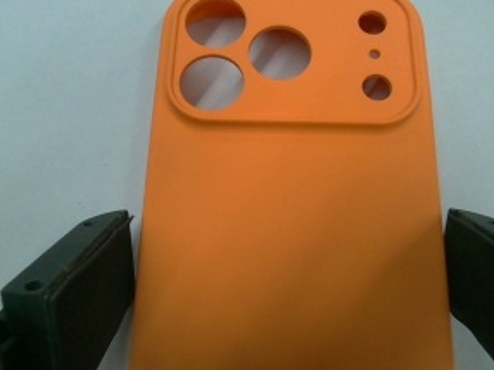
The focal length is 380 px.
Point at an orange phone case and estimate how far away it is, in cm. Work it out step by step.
Position in the image: (292, 306)
Edge pixels: (144, 207), (439, 207)
Span in pixels = 439 - 144 = 295 px
Real span ≈ 6.8 cm
Depth = focal length · real span / span in pixels = 380 · 6.8 / 295 = 8.8 cm
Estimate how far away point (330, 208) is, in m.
0.09
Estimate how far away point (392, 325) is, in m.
0.08
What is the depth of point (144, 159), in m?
0.11
